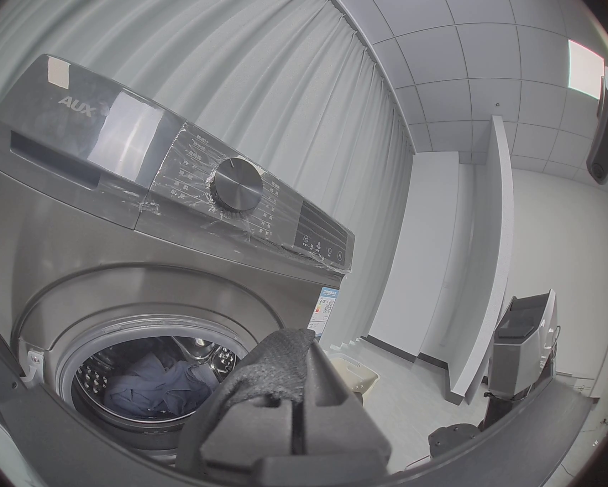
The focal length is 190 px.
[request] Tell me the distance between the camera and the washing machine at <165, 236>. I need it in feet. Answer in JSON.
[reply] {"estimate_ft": 0.5}
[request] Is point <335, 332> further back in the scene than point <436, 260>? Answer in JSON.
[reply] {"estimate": false}
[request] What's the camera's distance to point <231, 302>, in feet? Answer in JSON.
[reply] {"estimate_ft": 0.7}
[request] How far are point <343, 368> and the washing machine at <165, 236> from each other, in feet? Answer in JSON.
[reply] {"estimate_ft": 3.3}
